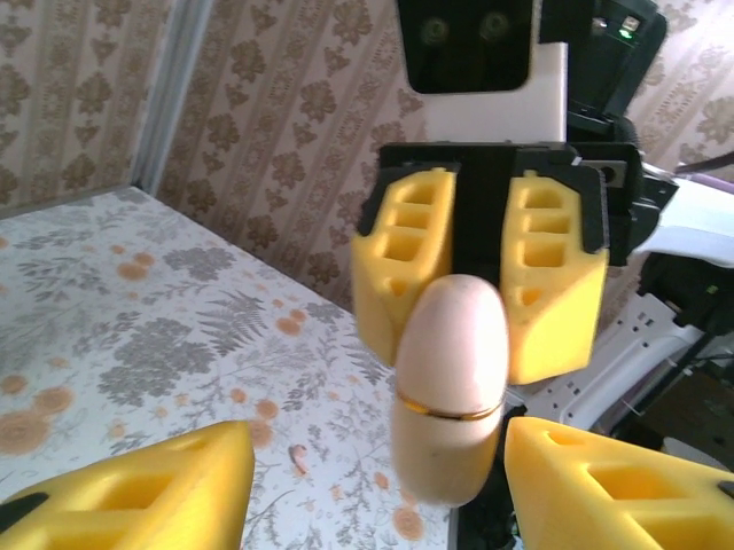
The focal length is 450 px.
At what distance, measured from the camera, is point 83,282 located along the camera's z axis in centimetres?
57.3

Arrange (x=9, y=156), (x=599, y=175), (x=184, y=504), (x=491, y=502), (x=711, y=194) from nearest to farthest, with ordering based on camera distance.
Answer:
(x=184, y=504) < (x=599, y=175) < (x=711, y=194) < (x=491, y=502) < (x=9, y=156)

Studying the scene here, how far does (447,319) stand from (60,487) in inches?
2.82

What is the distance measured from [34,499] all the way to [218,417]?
18.74 inches

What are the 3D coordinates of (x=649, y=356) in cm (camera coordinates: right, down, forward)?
(28.1, 8.2, 44.6)

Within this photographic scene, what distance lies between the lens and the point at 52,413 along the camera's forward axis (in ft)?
1.38

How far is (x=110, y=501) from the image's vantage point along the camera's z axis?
2.68 inches

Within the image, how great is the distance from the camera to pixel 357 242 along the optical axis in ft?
0.42

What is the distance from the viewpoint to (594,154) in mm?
159

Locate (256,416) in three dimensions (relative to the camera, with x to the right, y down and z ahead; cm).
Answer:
(-13.7, 16.8, 53.1)

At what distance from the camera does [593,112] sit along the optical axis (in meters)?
0.22

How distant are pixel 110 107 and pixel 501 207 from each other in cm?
77.5

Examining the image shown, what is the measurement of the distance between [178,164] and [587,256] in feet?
2.94

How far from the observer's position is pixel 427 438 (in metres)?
0.09

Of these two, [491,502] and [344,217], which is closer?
[491,502]

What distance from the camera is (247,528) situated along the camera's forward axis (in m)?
0.42

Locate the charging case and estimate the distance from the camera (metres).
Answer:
(450,378), 0.090 metres

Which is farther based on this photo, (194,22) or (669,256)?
(194,22)
